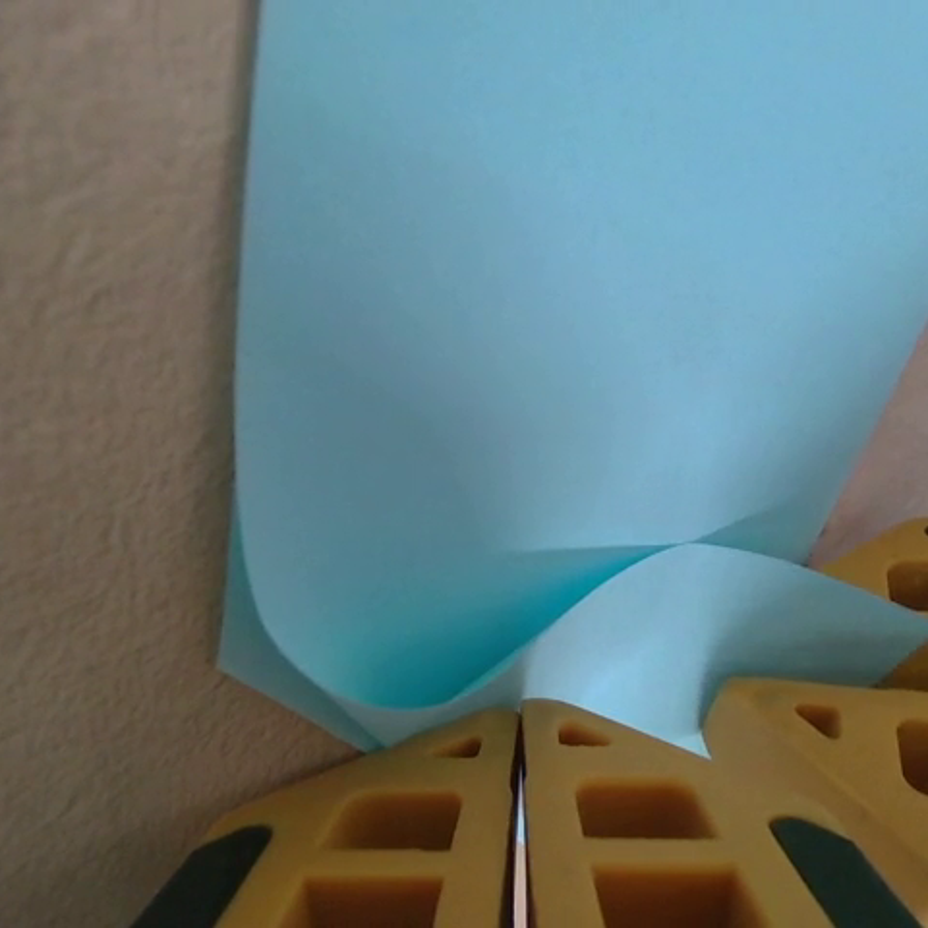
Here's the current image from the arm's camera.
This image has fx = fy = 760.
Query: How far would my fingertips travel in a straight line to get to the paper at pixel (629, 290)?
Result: 2.2 in
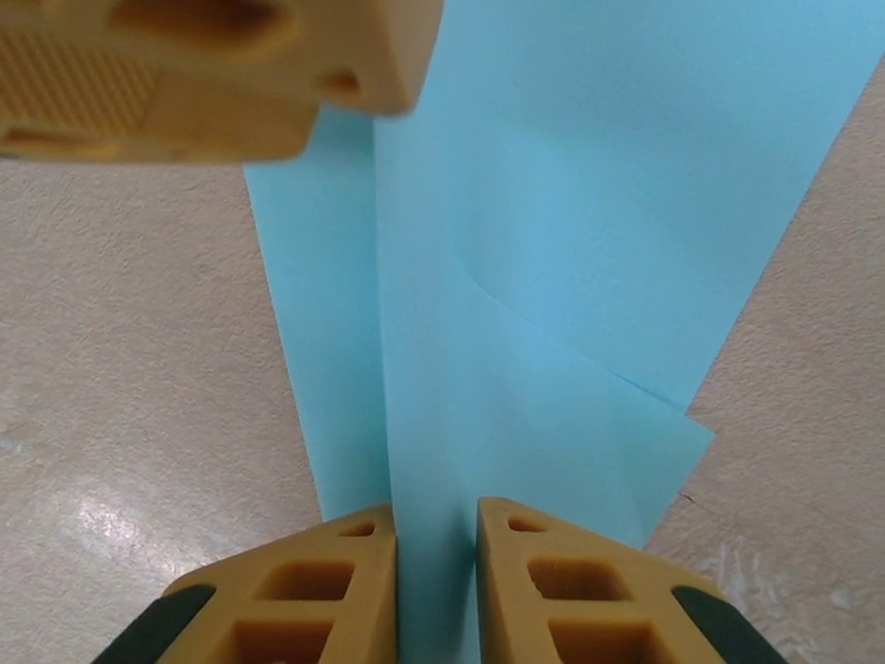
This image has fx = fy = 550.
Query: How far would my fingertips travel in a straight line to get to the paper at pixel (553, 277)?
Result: 2.0 in
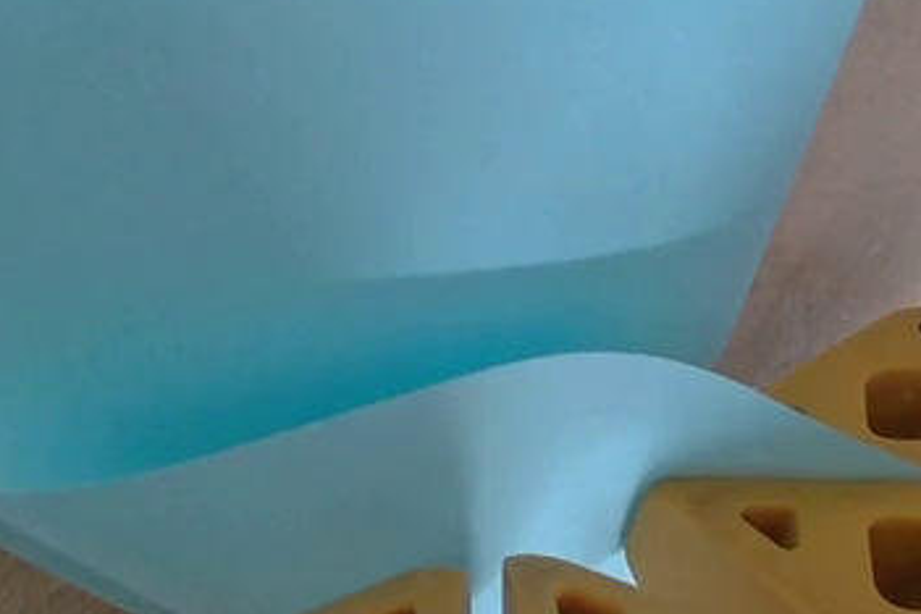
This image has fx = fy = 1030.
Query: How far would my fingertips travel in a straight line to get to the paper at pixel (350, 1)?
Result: 2.2 in
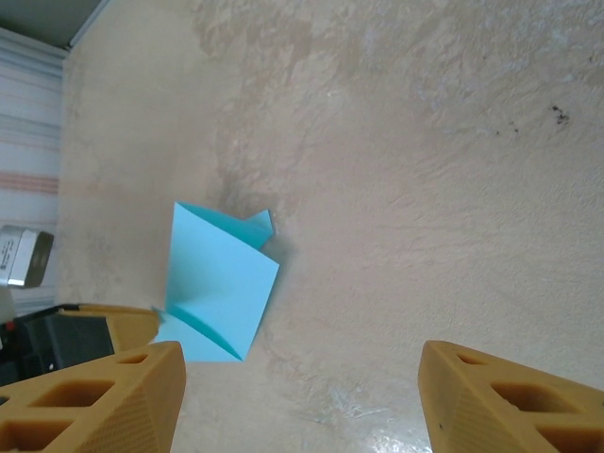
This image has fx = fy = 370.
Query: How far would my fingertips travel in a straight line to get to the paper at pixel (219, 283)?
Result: 8.1 in
